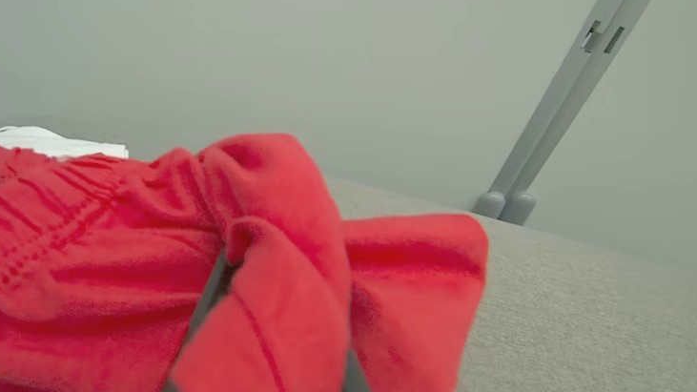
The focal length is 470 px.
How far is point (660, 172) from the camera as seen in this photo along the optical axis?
0.749 m

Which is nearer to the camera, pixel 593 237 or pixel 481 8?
pixel 481 8

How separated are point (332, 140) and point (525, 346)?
1.464 ft

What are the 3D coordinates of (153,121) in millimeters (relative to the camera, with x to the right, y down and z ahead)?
(-286, -112, 648)

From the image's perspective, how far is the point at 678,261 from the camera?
0.840 m

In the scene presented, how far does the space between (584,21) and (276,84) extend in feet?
1.231

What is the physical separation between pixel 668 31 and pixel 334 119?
16.26 inches

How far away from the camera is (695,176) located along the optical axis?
75.5 cm

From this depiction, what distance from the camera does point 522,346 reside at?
0.936 feet

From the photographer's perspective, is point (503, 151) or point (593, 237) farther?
point (593, 237)

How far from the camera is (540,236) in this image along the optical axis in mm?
430

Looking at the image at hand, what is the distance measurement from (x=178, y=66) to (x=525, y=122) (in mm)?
474

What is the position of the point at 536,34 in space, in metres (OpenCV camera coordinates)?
(0.221, -0.194, 0.619)

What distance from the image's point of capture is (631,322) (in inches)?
13.56

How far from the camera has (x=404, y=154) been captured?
0.698 m

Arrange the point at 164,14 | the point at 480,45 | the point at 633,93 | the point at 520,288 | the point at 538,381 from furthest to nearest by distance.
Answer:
the point at 633,93
the point at 480,45
the point at 164,14
the point at 520,288
the point at 538,381

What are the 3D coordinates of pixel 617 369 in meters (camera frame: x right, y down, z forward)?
(0.154, 0.101, 0.295)

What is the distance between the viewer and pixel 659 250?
32.55 inches

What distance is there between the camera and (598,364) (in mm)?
294

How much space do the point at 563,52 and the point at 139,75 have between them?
0.546 m

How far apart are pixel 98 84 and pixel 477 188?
1.877 ft

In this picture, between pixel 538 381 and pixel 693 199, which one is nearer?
pixel 538 381

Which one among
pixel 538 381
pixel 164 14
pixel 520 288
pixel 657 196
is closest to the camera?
pixel 538 381
